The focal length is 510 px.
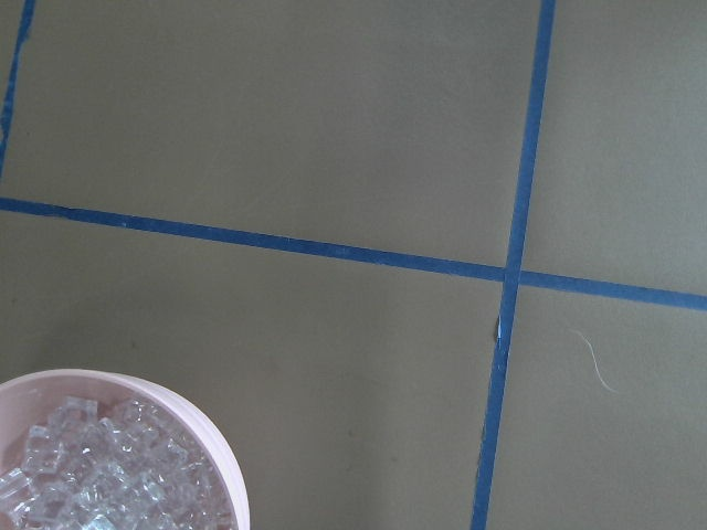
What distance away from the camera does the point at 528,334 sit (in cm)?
35.7

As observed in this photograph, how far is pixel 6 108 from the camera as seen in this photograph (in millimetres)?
404

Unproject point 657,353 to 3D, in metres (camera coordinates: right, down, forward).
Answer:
(0.207, 0.062, 0.348)

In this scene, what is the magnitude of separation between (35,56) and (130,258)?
18.3cm

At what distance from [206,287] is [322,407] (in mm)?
123

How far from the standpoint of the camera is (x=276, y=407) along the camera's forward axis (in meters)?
0.369

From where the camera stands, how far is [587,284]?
35.6 centimetres

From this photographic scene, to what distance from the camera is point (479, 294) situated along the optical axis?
36.1cm

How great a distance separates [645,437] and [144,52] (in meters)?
0.462

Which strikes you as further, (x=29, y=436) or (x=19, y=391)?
(x=29, y=436)

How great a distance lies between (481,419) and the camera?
0.355 meters

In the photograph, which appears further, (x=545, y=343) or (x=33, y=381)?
(x=545, y=343)

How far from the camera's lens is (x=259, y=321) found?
0.374 metres

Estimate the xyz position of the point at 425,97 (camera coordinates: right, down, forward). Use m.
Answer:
(0.052, -0.122, 0.375)

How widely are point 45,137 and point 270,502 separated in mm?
327

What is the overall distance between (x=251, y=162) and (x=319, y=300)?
4.56 inches

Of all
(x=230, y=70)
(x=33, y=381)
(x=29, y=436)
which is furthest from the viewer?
(x=230, y=70)

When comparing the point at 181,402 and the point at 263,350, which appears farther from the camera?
the point at 263,350

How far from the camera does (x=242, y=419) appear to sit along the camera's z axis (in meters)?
0.370

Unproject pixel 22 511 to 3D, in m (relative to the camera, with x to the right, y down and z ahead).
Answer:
(-0.219, 0.164, 0.334)

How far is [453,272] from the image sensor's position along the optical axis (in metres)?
0.364

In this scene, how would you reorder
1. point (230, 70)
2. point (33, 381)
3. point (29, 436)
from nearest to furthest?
point (33, 381) < point (29, 436) < point (230, 70)

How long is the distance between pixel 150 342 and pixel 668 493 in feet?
1.239
